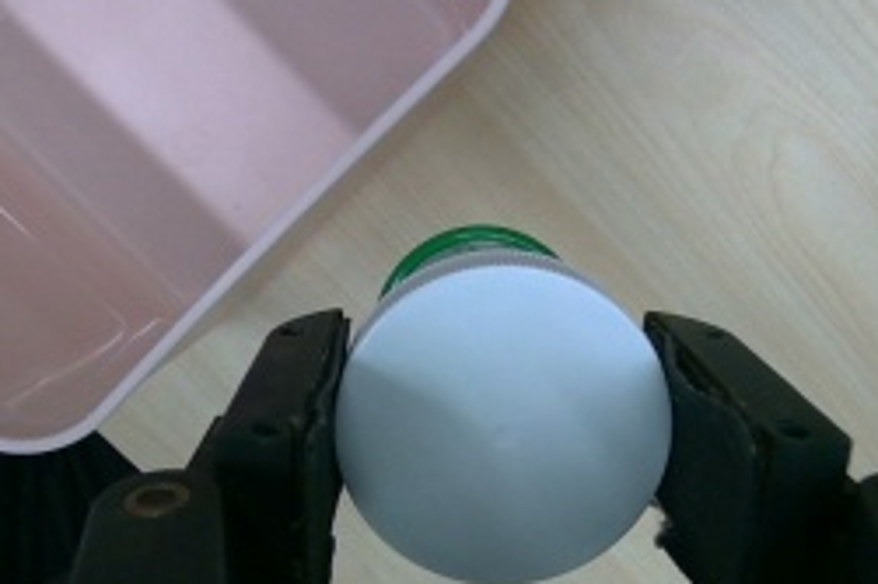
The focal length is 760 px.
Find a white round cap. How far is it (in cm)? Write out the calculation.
Location: (498, 417)
Endpoints: (368, 319), (634, 524)
Apparent span = √((634 − 368)² + (524 − 319)²) = 336 px
True span ≈ 3.9 cm
Depth = focal length × true span ÷ apparent span = 760 × 3.9 ÷ 336 = 8.8 cm
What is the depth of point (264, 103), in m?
0.27
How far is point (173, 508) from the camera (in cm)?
6.7
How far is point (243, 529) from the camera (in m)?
0.07
